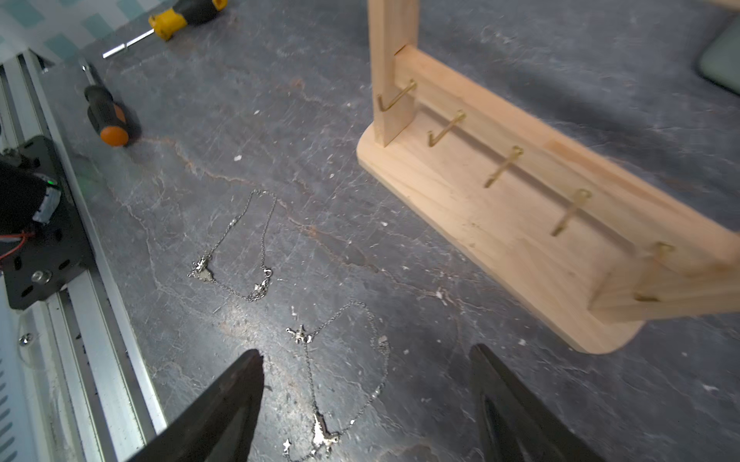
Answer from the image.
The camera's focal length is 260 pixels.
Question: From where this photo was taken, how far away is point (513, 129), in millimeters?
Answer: Approx. 152 mm

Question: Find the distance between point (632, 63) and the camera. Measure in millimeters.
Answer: Approx. 276 mm

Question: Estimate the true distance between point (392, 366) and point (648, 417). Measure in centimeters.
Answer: Approx. 16.9 cm

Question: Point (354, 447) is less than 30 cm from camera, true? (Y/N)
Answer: Y

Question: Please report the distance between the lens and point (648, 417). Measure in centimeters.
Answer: Approx. 17.1 cm

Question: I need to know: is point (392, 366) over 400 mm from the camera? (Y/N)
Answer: N

